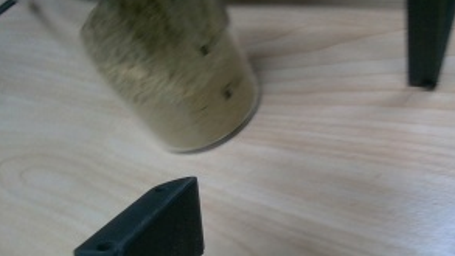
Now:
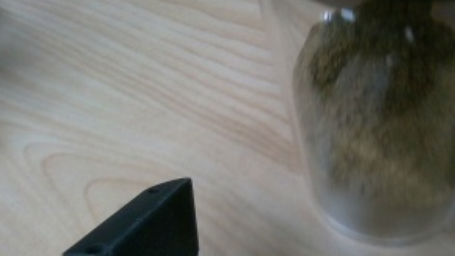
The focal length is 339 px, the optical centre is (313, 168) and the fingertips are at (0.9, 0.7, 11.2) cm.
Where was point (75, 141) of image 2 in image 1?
out of view
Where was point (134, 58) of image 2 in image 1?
[46, 74]
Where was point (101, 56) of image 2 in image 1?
[19, 80]
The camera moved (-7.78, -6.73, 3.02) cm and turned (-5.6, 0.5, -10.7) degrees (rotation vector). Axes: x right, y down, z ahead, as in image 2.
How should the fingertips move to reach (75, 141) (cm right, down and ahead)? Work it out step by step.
Same point in image 1: out of view, so can't triangulate
Estimated depth ≈ 19.9 cm
Right of the camera = (x - centre x) × depth / focal length = (75 - 313) × 19.9 / 339 = -14.0 cm
Down from the camera = (y - centre y) × depth / focal length = (141 - 168) × 19.9 / 339 = -1.6 cm
From the fingertips = (right, down, depth) - fingertips = (-14.0, -1.6, 19.9) - (0.9, 0.7, 11.2) = (-14.9, -2.3, 8.7) cm
Between the fingers? no
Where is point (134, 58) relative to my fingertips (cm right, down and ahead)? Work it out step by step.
Same point in image 1: (46, 74)
Lens distortion: small
With the camera's turn undone = (46, 74) rotated by (5.6, -0.5, 10.7) degrees = (57, -15)
Disparity in x = 57 - 134 = -77 px
Pixels from centre = 57 - 313 = -256 px
Depth = (focal length × move right - pixels from centre × move ahead) / disparity = (339 × (-7.78) - (-256) × 3.02) / (-77) = (-2637.42 - (-773.12)) / (-77) = -1864.3 / (-77) = 24.2 cm
Right of the camera = (x - centre x) × depth / focal length = (134 - 313) × 24.2 / 339 = -12.8 cm
Down from the camera = (y - centre y) × depth / focal length = (58 - 168) × 24.2 / 339 = -7.9 cm
From the fingertips = (right, down, depth) - fingertips = (-12.8, -7.9, 24.2) - (0.9, 0.7, 11.2) = (-13.7, -8.6, 13.0) cm
Between the fingers? no
